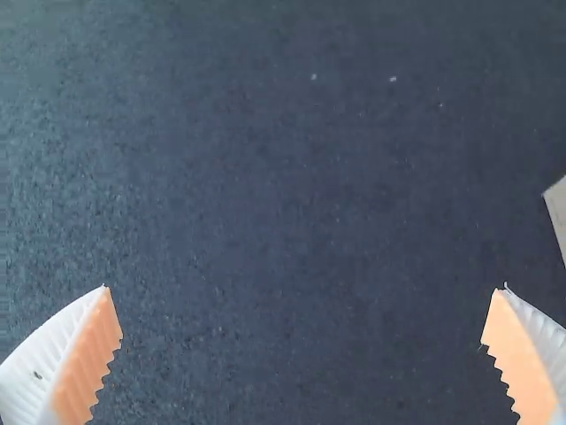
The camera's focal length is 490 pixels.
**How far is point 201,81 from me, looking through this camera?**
310 millimetres

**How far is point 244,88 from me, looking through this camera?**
305 millimetres

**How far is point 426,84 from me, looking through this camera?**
289 millimetres

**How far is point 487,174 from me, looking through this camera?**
274 millimetres

